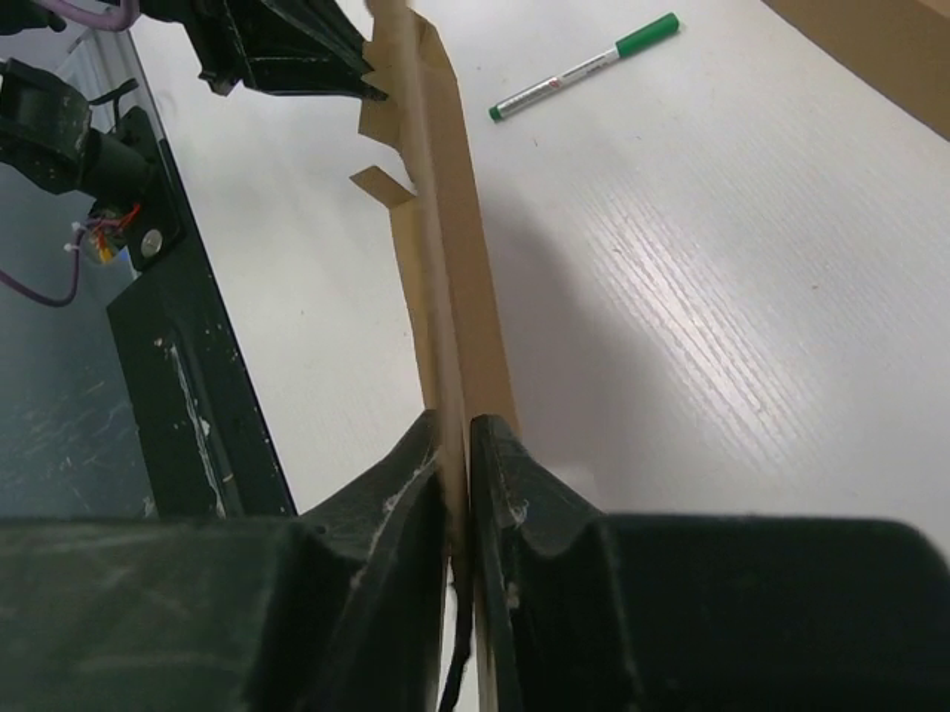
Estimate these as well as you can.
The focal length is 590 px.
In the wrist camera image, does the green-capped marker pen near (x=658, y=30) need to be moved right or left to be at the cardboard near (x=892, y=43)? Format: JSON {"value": "right"}
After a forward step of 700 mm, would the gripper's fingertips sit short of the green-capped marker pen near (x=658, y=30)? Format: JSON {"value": false}
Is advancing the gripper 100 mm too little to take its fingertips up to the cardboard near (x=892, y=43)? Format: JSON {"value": true}
